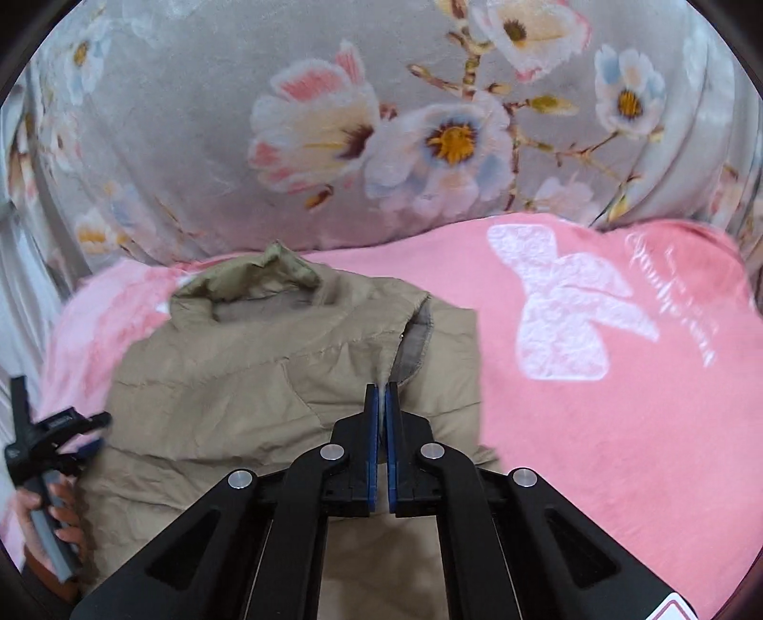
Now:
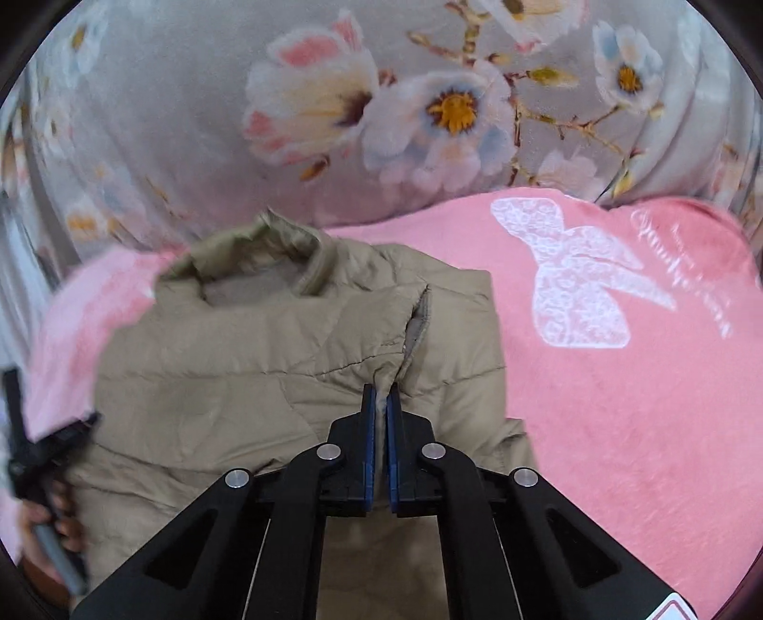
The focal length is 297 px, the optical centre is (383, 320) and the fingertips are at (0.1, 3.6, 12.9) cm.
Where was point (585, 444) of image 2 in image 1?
[553, 469]
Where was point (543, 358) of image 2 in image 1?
[522, 390]
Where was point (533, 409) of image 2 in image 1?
[508, 436]
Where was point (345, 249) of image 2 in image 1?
[347, 282]
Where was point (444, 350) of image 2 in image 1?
[429, 385]
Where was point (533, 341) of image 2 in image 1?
[514, 374]
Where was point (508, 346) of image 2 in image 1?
[490, 379]
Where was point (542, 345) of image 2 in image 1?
[522, 377]
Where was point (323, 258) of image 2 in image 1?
[326, 291]
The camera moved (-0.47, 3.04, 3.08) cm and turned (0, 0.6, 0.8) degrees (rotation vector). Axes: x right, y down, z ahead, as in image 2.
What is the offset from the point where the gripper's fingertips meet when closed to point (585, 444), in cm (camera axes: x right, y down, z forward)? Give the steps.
In image 1: (553, 469)
Lens distortion: too large to triangulate
Estimated depth ≈ 15.4 cm
Right of the camera ≈ 13.8 cm
Down from the camera ≈ 8.5 cm
Offset = (right, down, depth) - fingertips = (13.8, 8.5, 15.4) - (0.1, 3.6, 12.9) = (13.7, 4.9, 2.5) cm
Between the fingers? no
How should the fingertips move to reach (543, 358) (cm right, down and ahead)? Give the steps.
In image 1: (522, 390)
Lens distortion: too large to triangulate
Estimated depth ≈ 21.1 cm
Right of the camera ≈ 12.8 cm
Down from the camera ≈ 3.1 cm
Offset = (right, down, depth) - fingertips = (12.8, 3.1, 21.1) - (0.1, 3.6, 12.9) = (12.7, -0.5, 8.2) cm
Between the fingers? no
